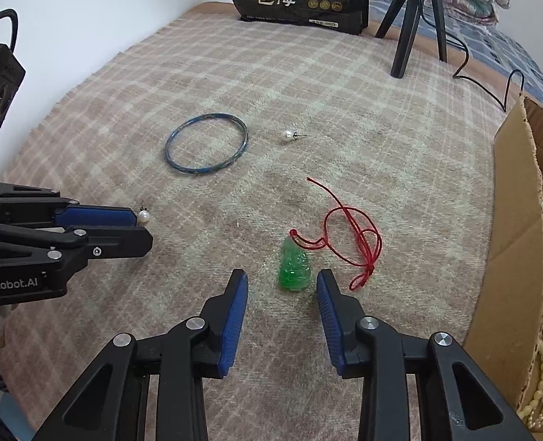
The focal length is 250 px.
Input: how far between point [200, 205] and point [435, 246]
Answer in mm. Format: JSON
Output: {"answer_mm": 152}
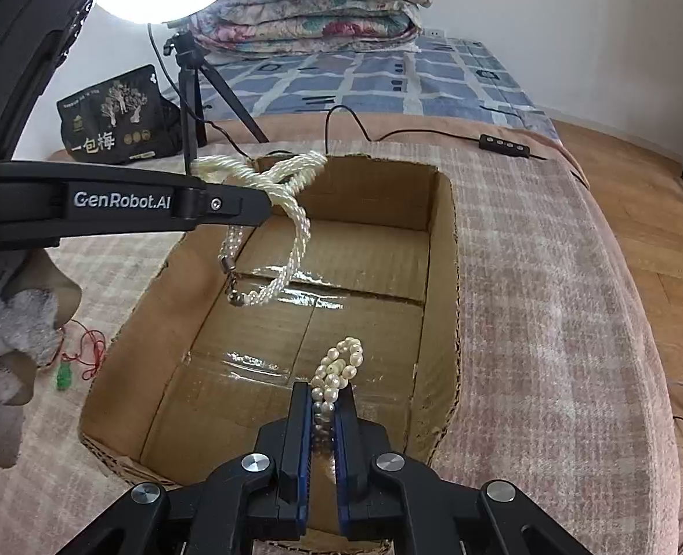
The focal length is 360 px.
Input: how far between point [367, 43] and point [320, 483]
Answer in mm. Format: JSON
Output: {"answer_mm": 1104}
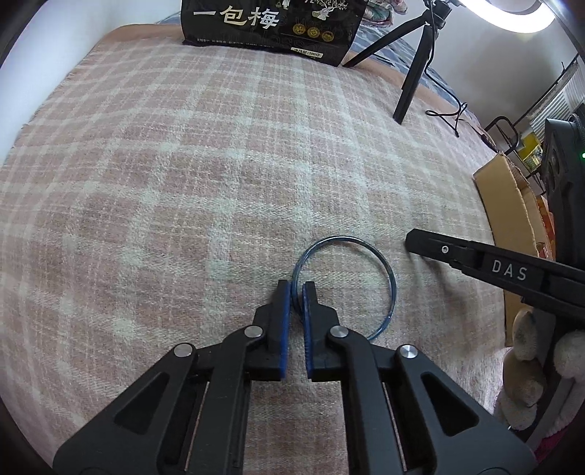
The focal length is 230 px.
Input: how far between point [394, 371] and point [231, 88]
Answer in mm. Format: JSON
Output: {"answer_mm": 231}
